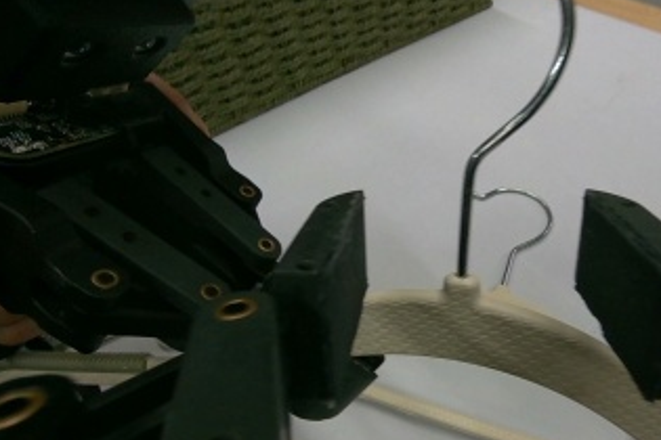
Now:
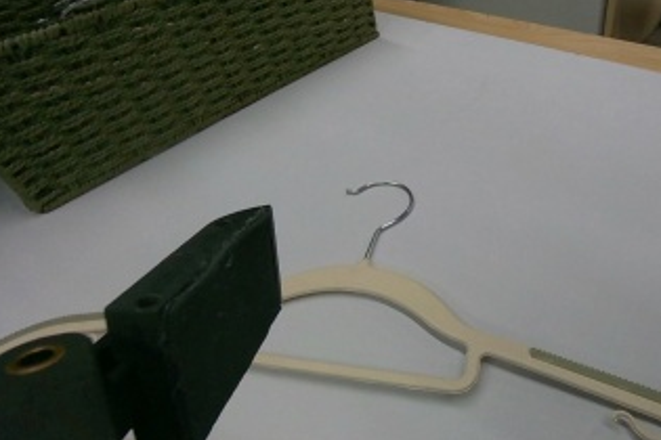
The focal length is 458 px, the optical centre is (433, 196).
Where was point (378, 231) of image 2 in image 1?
[514, 251]
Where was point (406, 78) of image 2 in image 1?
[527, 61]
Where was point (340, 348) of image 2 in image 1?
[481, 397]
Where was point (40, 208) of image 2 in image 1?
hidden
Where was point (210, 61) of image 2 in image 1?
[321, 20]
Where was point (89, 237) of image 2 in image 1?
hidden
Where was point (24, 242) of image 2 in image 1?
hidden
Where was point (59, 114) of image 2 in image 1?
[164, 66]
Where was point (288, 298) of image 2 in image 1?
hidden
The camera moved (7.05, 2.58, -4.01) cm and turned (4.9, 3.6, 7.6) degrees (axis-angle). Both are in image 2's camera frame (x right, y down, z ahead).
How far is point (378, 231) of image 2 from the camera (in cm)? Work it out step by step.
Match in image 1: (514, 251)
Lens distortion: small
With the camera's turn undone = (514, 251) rotated by (-4.9, -3.6, -7.6) degrees = (495, 281)
Disparity in x = 495 − 378 = 117 px
Pixels from centre = 495 − 433 = 62 px
Depth = (focal length × move right − pixels from centre × move ahead) / disparity = (458 × 7.05 − 62 × (-4.01)) / 117 = (3228.9 − (-248.62)) / 117 = 3477.52 / 117 = 29.7 cm
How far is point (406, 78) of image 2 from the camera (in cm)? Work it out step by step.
Match in image 1: (527, 61)
Lens distortion: small
With the camera's turn undone = (527, 61) rotated by (-4.9, -3.6, -7.6) degrees = (480, 95)
Disparity in x = 480 − 406 = 74 px
Pixels from centre = 480 − 433 = 47 px
Depth = (focal length × move right − pixels from centre × move ahead) / disparity = (458 × 7.05 − 47 × (-4.01)) / 74 = (3228.9 − (-188.47)) / 74 = 3417.37 / 74 = 46.2 cm
